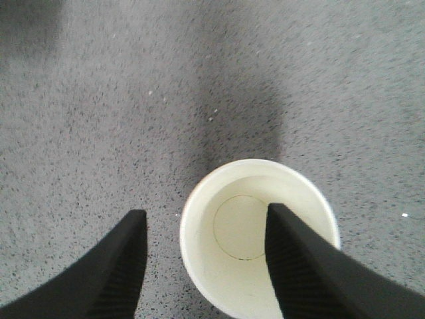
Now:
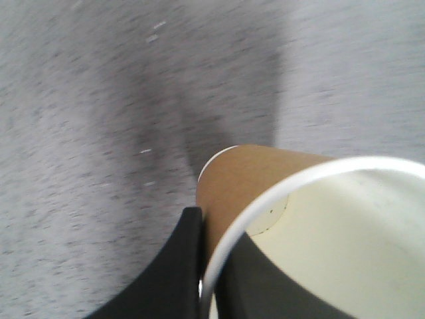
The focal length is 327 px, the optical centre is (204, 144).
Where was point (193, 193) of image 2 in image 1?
hidden
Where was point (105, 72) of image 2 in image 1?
[180, 140]
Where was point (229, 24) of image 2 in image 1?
[261, 109]
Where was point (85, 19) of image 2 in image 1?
[169, 108]
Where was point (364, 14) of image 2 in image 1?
[358, 102]
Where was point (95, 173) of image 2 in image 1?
[169, 206]
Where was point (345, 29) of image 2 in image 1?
[345, 112]
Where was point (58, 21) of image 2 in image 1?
[153, 109]
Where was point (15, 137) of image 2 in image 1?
[120, 180]
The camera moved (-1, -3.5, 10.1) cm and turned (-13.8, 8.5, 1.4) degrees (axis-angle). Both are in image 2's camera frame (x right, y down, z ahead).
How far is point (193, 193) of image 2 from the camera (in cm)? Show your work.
Match in image 1: hidden, so can't triangulate
Depth ≈ 22.7 cm
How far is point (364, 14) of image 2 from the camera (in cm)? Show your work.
Match in image 1: (358, 102)
Lens distortion: small
Corrected for the turn = (358, 102) rotated by (13.8, -8.5, -1.4) degrees = (307, 19)
Parallax in x = 307 - 364 = -57 px
Pixels from centre = 307 - 204 = 103 px
Depth = (focal length * move right - pixels from centre * move ahead) / parallax = (327 * (-1) - 103 * 10.1) / (-57) = (-327 - 1040.3) / (-57) = -1367.3 / (-57) = 24.0 cm
